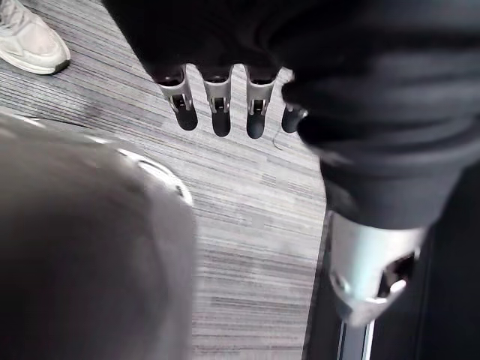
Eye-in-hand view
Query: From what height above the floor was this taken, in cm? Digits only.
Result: 59.6
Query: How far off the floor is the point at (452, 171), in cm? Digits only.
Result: 56.2
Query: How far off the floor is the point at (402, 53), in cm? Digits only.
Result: 56.8
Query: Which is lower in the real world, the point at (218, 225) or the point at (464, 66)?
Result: point at (218, 225)
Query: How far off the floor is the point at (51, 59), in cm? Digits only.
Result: 2.7
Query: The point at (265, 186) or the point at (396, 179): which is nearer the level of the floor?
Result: point at (265, 186)
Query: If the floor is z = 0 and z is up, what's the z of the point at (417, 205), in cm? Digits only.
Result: 55.3
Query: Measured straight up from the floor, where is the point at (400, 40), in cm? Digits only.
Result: 56.9
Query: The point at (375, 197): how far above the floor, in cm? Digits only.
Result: 54.8
